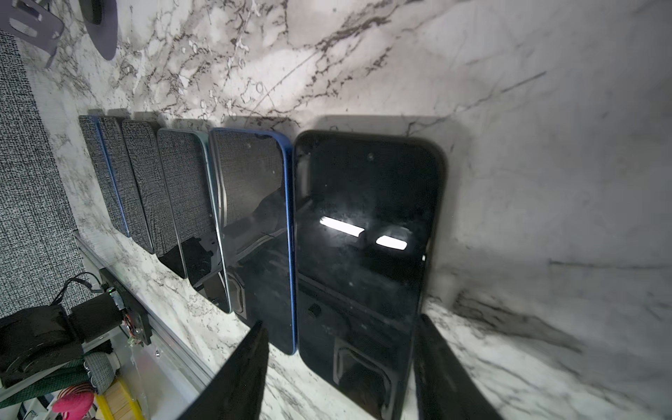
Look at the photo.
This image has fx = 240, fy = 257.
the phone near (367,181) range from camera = 9.9 centimetres
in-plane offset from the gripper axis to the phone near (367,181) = Right: 1.9 centimetres, up: 5.0 centimetres
